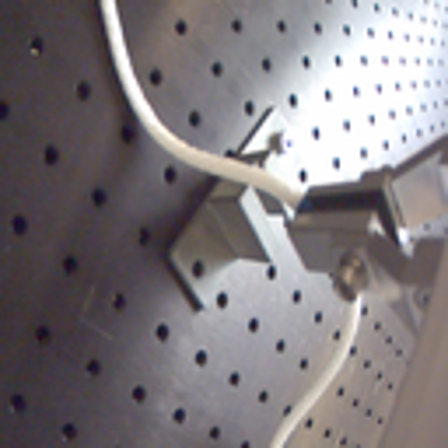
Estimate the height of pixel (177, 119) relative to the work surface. 0 cm
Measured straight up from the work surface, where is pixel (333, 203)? 7 cm
